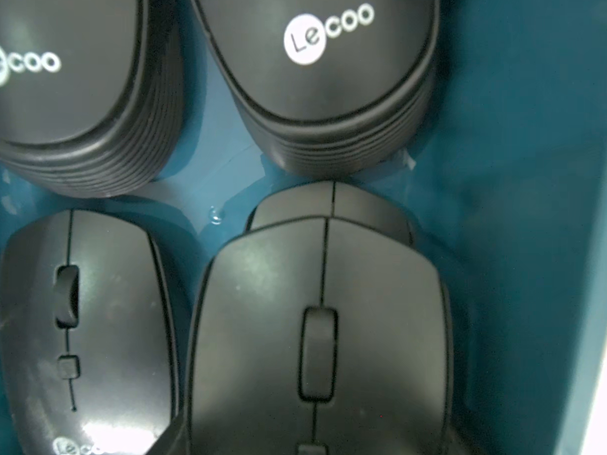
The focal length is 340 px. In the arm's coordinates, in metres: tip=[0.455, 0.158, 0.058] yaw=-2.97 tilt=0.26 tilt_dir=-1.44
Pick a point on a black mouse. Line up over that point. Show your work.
Black mouse: at (321, 341)
Where the gripper would land: (309, 420)
Offset right in the picture ≈ 0.003 m
Offset up in the picture ≈ 0.034 m
Picture right, in the arm's axes = (cos(yaw), sin(yaw)) = (cos(-2.97), sin(-2.97)) = (-0.985, -0.171)
Picture up, in the arm's axes = (-sin(yaw), cos(yaw)) = (0.171, -0.985)
Move = offset right × picture right + offset up × picture up = 0.003 × (-0.985, -0.171) + 0.034 × (0.171, -0.985) = (0.003, -0.034) m
New position = tip + move = (0.455, 0.158) + (0.003, -0.034) = (0.458, 0.124) m
Distance to move = √(0.003² + (-0.034)²) = 0.034 m
Already lined up (within 0.02 m)? 0.034 ≥ 0.02, so no
